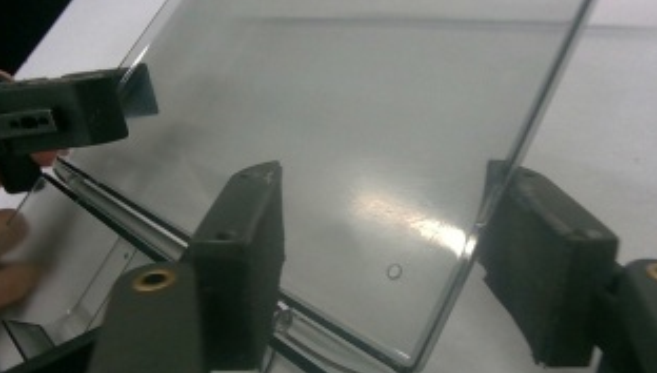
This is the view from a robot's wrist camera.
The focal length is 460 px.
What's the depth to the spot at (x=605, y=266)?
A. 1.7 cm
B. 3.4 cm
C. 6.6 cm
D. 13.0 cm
C
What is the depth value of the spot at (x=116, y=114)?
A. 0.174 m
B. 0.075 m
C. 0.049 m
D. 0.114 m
A
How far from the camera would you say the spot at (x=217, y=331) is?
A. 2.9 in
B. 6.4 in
A
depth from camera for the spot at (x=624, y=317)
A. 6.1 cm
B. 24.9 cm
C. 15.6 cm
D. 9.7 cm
A
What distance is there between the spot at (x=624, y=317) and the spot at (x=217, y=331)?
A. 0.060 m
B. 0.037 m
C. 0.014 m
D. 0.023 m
A
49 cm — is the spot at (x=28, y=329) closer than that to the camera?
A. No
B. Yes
B
